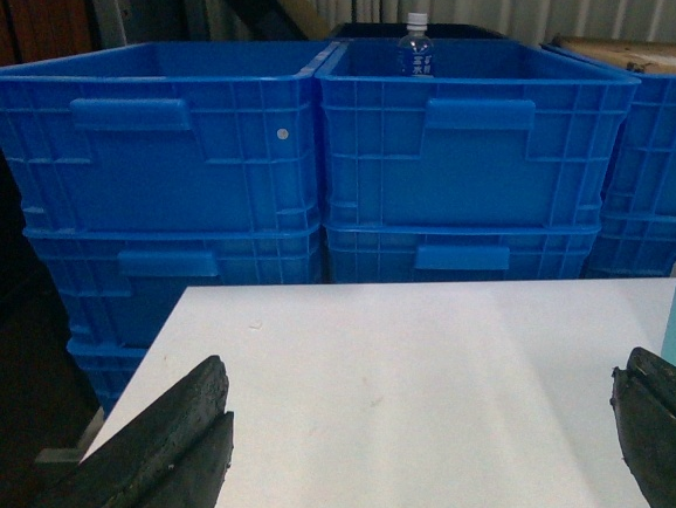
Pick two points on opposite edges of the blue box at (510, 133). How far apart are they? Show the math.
True size ≈ 29.5 cm
Opposite edges: (326, 133), (615, 133)
Size in pixels = 615 - 326 = 289 px
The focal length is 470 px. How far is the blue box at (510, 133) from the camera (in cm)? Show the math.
Distance from the camera = focal length * true size / size in pixels = 470 * 29.5 / 289 = 48.0 cm
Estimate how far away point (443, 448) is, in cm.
33.7
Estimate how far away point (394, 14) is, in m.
1.780
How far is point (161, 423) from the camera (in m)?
0.077
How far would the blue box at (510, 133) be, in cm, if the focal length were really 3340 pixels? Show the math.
Distance from the camera = focal length * true size / size in pixels = 3340 * 29.5 / 289 = 340.9 cm
